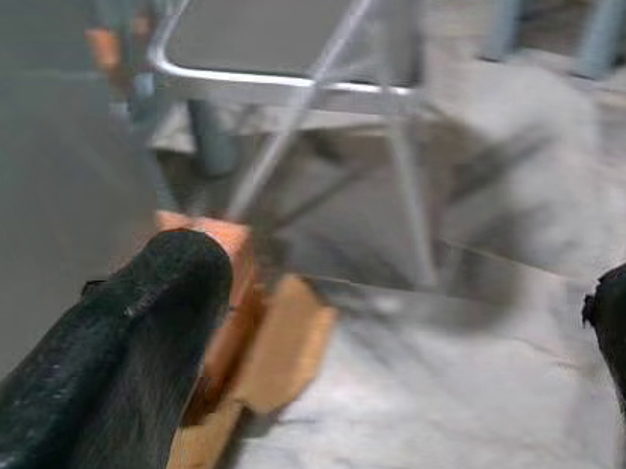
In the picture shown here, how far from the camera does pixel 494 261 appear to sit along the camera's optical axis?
108.0 centimetres

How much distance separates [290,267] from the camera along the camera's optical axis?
109.5 centimetres

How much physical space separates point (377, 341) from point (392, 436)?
159mm

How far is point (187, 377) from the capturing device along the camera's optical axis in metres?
0.09

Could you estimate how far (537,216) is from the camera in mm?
1153

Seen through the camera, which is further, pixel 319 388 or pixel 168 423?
pixel 319 388

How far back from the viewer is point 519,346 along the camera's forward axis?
0.96 metres

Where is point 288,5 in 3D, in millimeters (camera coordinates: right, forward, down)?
(-35, 921, -338)

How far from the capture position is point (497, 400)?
2.951 ft

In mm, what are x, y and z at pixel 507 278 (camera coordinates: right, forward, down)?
(337, 1051, 76)

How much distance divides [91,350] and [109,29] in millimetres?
822

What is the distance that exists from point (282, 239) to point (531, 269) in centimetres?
45.0

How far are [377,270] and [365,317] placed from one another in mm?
103

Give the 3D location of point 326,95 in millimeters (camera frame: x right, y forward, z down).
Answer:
(17, 792, -177)

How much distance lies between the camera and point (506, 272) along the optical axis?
3.485ft

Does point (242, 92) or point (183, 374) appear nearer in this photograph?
point (183, 374)

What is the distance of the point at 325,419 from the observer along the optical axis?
0.89m

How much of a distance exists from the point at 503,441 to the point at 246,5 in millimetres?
734

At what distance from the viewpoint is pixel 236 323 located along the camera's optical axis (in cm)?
89.5

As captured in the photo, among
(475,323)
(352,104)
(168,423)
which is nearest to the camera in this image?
(168,423)

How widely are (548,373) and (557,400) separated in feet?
0.15

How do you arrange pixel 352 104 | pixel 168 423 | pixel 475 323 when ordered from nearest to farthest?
pixel 168 423, pixel 352 104, pixel 475 323

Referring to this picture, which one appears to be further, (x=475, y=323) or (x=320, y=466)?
(x=475, y=323)
